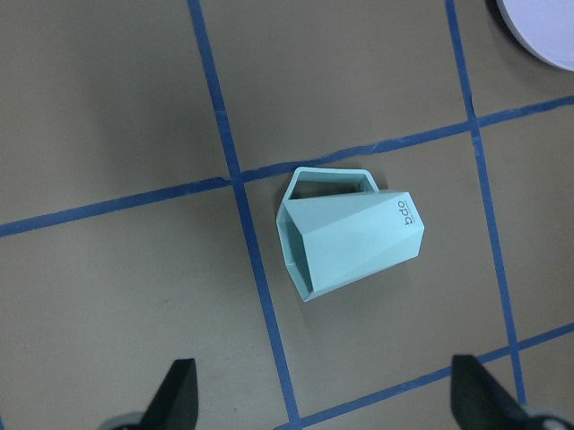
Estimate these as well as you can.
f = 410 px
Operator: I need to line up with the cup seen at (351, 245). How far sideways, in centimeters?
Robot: Estimate: 3.5 centimeters right.
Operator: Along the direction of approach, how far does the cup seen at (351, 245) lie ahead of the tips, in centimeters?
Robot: Close to 15.9 centimeters.
